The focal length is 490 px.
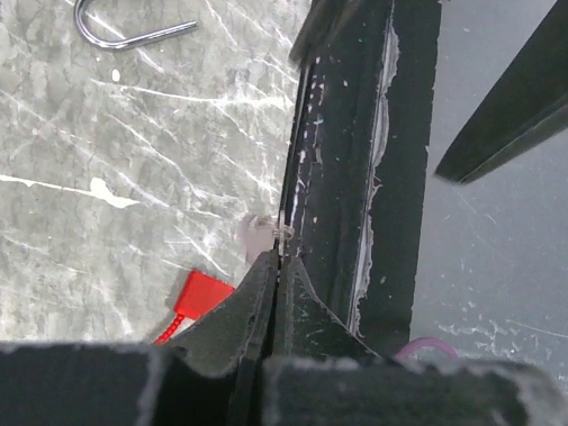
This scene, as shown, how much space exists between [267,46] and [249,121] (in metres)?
0.064

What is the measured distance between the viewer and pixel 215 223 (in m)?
0.356

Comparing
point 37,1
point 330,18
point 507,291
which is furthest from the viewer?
point 507,291

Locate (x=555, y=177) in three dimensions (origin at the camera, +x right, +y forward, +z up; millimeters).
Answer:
(274, 476, 36)

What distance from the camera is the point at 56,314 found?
1.035ft

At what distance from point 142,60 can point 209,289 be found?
16.9 centimetres

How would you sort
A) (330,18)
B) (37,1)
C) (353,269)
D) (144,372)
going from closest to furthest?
(144,372) → (330,18) → (37,1) → (353,269)

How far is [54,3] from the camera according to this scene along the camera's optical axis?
1.085 feet

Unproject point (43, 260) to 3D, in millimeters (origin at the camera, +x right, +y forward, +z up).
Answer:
(-153, 316, -30)

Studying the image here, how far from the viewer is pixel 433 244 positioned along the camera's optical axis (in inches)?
16.38

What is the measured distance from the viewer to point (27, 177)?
31.6 cm

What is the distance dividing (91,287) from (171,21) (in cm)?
19.7

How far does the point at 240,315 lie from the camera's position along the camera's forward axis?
96 millimetres

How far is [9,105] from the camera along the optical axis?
316 mm

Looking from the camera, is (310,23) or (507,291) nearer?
(310,23)

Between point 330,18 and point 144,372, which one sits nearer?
point 144,372

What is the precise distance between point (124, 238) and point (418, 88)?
27.6cm

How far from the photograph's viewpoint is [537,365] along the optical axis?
446 mm

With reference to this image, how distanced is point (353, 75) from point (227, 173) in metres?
0.139

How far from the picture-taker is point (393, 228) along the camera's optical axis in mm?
402

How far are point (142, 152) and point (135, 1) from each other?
110mm

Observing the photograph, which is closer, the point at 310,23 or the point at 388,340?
the point at 310,23

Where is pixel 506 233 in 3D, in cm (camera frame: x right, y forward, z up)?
(21.0, 44.7, -1.9)
